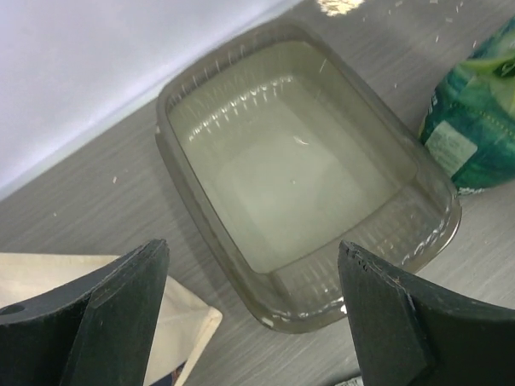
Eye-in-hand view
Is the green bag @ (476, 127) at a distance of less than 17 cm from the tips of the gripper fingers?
no
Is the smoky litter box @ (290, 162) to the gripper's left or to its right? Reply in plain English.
Measured against the claw, the smoky litter box lies right.
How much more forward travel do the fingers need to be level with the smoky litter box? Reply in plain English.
Moving straight along its axis, the tool tip reaches the level of the smoky litter box after 26.4 cm.
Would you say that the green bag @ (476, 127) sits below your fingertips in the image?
No.
